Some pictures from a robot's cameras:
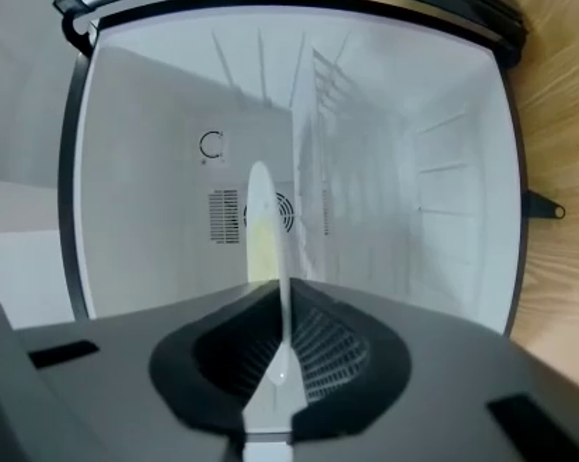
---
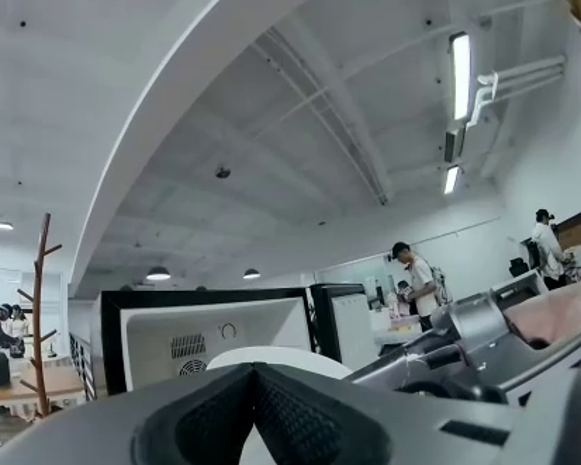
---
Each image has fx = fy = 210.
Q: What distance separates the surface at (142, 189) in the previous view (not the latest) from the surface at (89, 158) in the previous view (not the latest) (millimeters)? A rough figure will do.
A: 83 mm
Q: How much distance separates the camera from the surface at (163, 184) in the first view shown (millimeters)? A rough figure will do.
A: 254 mm
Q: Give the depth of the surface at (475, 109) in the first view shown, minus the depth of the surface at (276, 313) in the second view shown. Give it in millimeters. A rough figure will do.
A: -309 mm
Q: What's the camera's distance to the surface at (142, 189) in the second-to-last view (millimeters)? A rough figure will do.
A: 208 mm
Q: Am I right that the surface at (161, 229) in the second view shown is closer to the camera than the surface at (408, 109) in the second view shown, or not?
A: no
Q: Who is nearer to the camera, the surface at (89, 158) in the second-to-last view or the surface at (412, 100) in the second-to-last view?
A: the surface at (89, 158) in the second-to-last view
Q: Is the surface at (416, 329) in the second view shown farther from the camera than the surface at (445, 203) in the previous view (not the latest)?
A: yes
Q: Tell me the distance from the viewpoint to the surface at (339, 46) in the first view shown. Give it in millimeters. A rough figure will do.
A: 146 mm
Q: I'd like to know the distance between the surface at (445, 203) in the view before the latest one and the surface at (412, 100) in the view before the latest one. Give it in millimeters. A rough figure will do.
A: 157 mm
